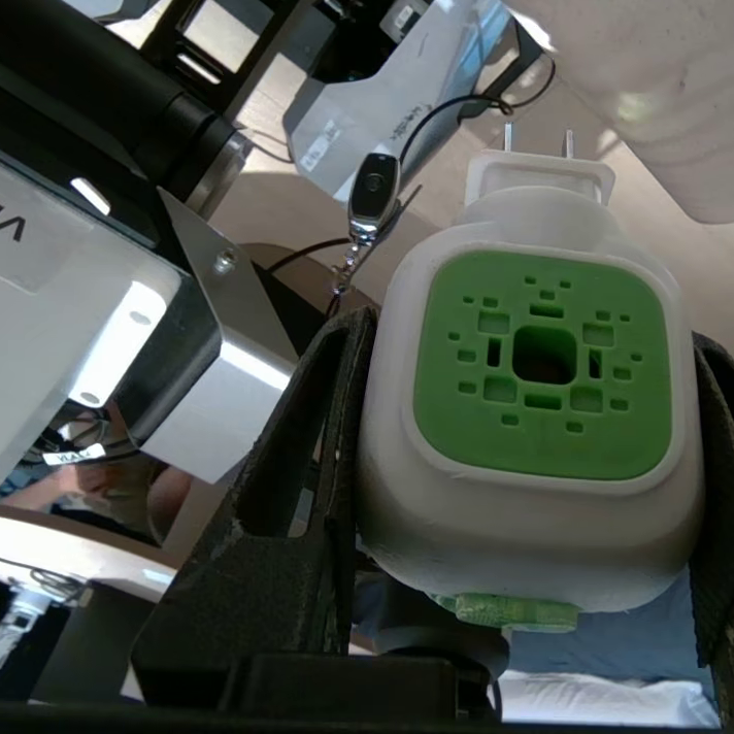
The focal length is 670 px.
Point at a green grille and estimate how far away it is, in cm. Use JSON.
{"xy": [543, 402], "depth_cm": 9.5}
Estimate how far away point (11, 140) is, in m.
0.32
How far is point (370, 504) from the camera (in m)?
0.09
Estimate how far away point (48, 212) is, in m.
0.32
